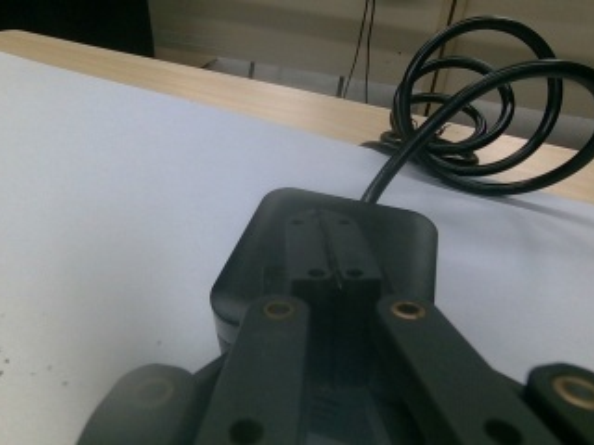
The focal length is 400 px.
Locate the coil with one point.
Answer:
[490, 102]

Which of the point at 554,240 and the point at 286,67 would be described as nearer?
the point at 554,240

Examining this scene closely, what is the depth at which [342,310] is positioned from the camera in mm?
78

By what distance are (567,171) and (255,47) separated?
136.8 cm

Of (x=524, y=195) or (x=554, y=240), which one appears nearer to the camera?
(x=554, y=240)

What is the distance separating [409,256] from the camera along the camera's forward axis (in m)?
0.12

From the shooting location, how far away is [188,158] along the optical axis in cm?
25.9

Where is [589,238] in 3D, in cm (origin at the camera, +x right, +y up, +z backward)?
(15.1, -0.8, -21.4)

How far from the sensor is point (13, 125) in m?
0.29

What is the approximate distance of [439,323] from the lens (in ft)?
0.22

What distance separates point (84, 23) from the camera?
3.238ft

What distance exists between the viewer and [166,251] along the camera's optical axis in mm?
198

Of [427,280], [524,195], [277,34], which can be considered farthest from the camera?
[277,34]

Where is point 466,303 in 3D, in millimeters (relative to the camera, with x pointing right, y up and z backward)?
(75, -36, -182)

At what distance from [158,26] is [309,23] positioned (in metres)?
0.60

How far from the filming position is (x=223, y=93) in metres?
0.38

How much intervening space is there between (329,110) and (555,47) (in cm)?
112.0

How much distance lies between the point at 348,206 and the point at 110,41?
1192mm

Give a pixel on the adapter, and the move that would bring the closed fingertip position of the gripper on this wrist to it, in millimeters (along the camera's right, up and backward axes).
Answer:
(335,254), offset (4, -1, 25)
